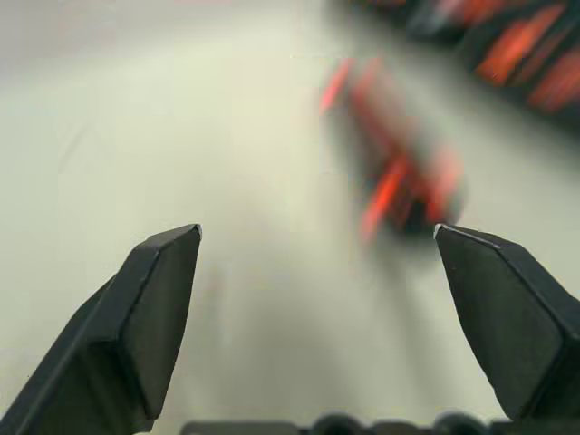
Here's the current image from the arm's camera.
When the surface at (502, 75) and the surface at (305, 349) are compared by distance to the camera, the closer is the surface at (305, 349).
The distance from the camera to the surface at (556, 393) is six centimetres.
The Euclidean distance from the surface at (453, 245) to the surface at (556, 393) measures four centimetres.
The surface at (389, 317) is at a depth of thirteen centimetres.
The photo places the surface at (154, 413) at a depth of seven centimetres.
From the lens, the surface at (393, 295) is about thirteen centimetres away.
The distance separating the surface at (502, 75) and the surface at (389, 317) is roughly sixteen centimetres.
